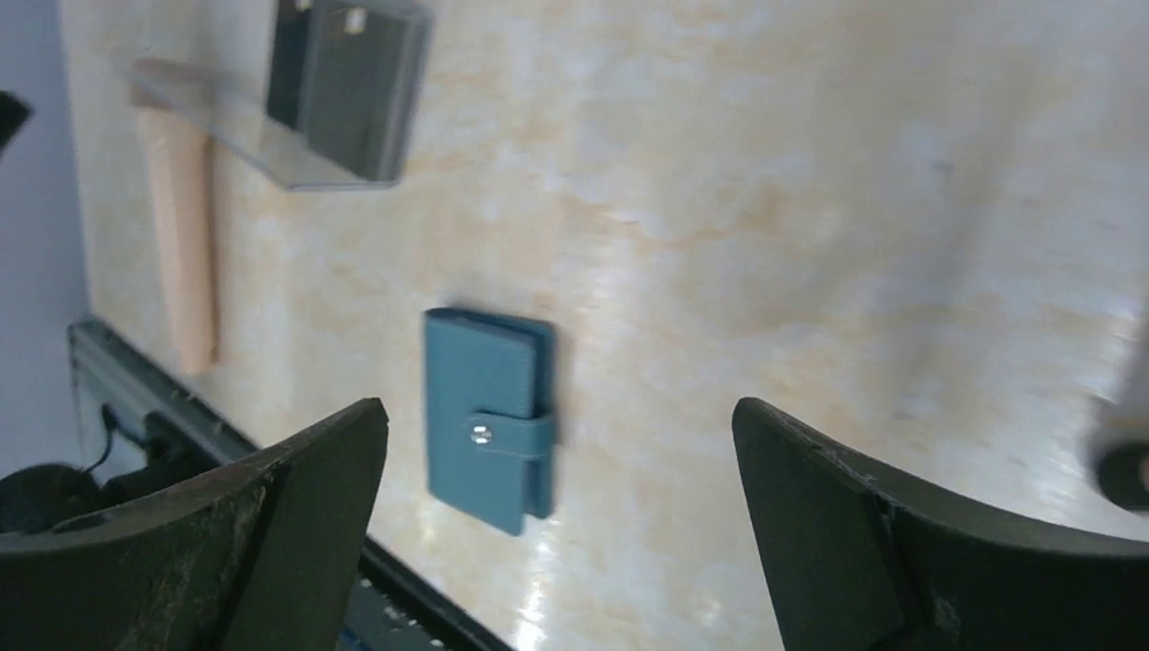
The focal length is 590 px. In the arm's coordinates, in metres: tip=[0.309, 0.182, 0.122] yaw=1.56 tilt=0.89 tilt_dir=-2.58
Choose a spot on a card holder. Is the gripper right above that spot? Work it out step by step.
Card holder: at (488, 351)
Spot straight below the gripper: (712, 345)
Error right in the picture ≈ -0.106 m
Error up in the picture ≈ -0.011 m
Picture right, in the arm's axes = (cos(yaw), sin(yaw)) = (cos(1.56), sin(1.56)) = (0.011, 1.000)
Picture up, in the arm's axes = (-sin(yaw), cos(yaw)) = (-1.000, 0.011)
Move = error right · picture right + error up · picture up = -0.106 · (0.011, 1.000) + (-0.011) · (-1.000, 0.011) = (0.010, -0.106) m
Target = tip + move = (0.309, 0.182) + (0.010, -0.106) = (0.319, 0.076) m
Length of the move = √(0.010² + (-0.106)²) = 0.106 m
Lined up (within 0.02 m)? 0.106 ≥ 0.02, so no
